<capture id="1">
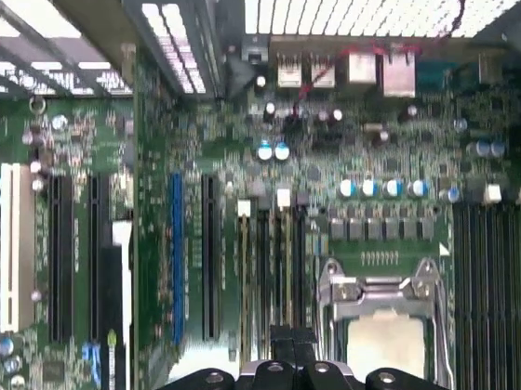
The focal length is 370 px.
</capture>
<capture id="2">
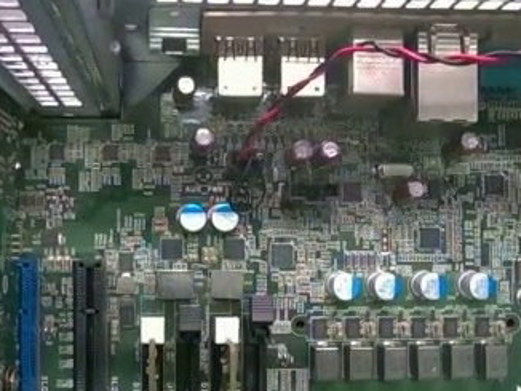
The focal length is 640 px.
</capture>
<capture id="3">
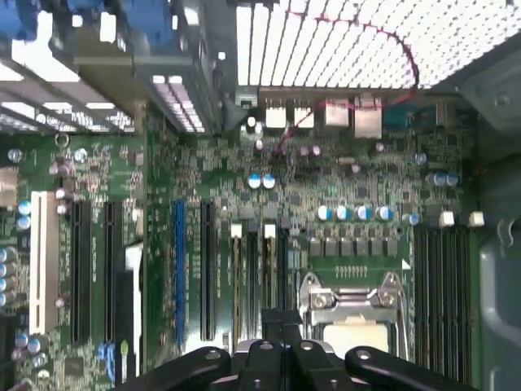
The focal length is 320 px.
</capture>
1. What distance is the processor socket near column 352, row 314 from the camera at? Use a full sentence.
The depth at the processor socket near column 352, row 314 is 21.1 centimetres.
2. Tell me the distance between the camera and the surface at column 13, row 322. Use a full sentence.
The distance between the lens and the surface at column 13, row 322 is 20.0 centimetres.
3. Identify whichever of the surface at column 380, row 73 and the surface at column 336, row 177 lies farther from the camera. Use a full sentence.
Between the surface at column 380, row 73 and the surface at column 336, row 177, the object deeper in the scene is the surface at column 336, row 177.
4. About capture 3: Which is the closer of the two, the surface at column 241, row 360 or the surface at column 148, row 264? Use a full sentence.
Between the surface at column 148, row 264 and the surface at column 241, row 360, the nearer to the camera turns out to be the surface at column 241, row 360.
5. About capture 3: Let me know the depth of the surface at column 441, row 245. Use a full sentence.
The z-distance from the camera to the surface at column 441, row 245 is 22.0 centimetres.
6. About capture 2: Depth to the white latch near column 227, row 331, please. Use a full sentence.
Measured from the camera, the white latch near column 227, row 331 is 17.1 centimetres away.
